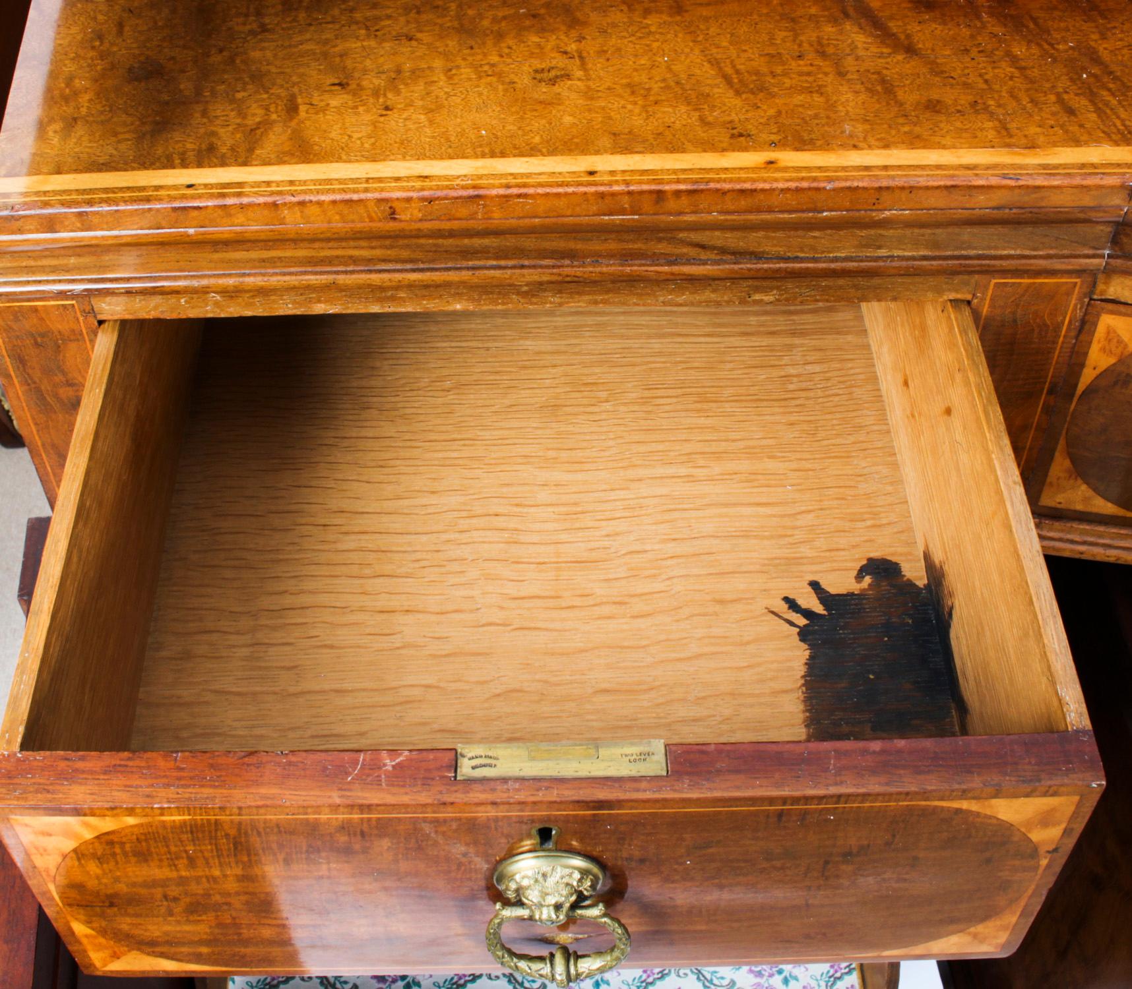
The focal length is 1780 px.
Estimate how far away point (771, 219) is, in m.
0.67
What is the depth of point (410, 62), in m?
0.71
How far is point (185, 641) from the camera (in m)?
0.74
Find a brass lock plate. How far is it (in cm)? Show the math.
Location: (563, 759)
Endpoints: (456, 761), (667, 757)
Apparent span = √((667 - 456)² + (761 - 757)²) = 211 px
Actual span ≈ 7.0 cm
Distance = focal length · actual span / apparent span = 1780 · 7.0 / 211 = 59.1 cm
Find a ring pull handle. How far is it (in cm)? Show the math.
Location: (553, 906)
Endpoints: (534, 829), (580, 978)
Apparent span = √((580 - 534)² + (978 - 829)²) = 156 px
Actual span ≈ 5.3 cm
Distance = focal length · actual span / apparent span = 1780 · 5.3 / 156 = 60.5 cm
